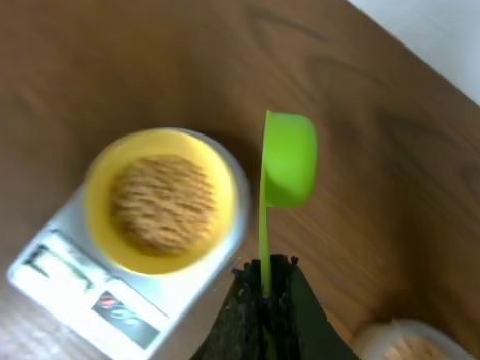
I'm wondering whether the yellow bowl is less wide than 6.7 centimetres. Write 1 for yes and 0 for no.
0
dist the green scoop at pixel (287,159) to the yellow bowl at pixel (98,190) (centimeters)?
20.6 centimetres
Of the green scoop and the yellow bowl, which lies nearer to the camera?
The green scoop
